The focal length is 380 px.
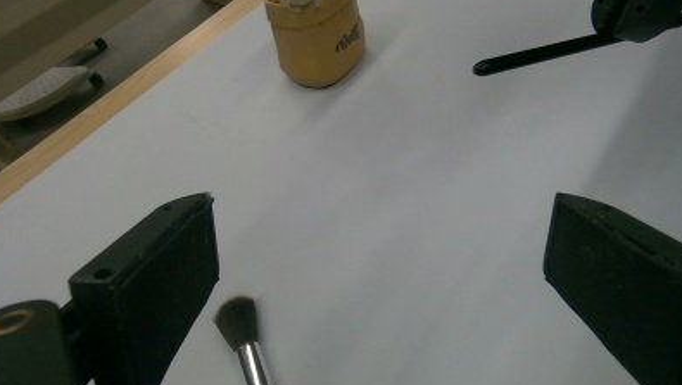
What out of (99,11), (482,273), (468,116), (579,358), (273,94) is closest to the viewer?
(579,358)

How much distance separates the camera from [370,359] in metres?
0.202

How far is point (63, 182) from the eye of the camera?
35.6 cm

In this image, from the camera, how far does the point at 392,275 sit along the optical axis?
22.6cm

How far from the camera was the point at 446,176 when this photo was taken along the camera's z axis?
0.842 ft

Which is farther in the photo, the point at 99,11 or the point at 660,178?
the point at 99,11

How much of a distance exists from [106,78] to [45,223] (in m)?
1.704

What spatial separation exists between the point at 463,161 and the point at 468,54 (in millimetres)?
119

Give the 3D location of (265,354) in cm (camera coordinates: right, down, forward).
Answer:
(-4.4, 9.4, 21.7)

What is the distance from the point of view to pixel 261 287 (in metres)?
0.242

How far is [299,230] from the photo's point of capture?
260mm

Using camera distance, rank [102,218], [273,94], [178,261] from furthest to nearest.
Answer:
[273,94] > [102,218] > [178,261]

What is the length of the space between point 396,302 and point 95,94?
6.235 feet

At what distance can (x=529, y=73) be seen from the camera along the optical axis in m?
0.293

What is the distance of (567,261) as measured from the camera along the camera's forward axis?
89 mm

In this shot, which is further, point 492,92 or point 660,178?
point 492,92

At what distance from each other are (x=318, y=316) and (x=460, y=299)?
3.22 inches

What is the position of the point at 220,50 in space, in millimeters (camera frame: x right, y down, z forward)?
(-138, -162, 426)

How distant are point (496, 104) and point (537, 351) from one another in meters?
0.176

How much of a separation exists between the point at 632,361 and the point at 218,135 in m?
0.327

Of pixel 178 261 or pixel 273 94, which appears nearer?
pixel 178 261

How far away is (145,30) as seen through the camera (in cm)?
190.8

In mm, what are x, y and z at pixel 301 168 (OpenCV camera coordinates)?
(-31, -19, 293)
